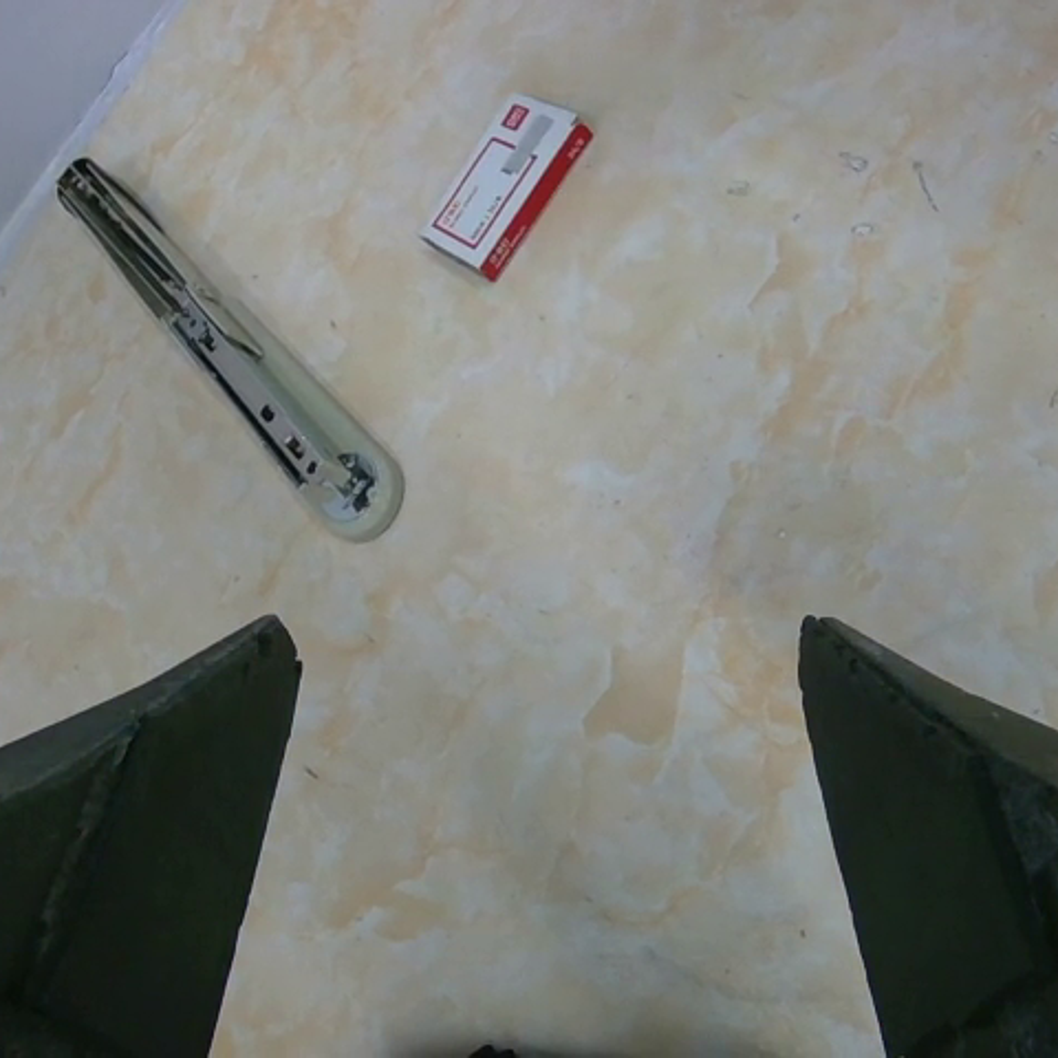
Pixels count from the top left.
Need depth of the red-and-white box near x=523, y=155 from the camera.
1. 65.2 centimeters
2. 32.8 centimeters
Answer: 2
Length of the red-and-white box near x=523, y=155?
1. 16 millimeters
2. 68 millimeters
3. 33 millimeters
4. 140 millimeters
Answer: 2
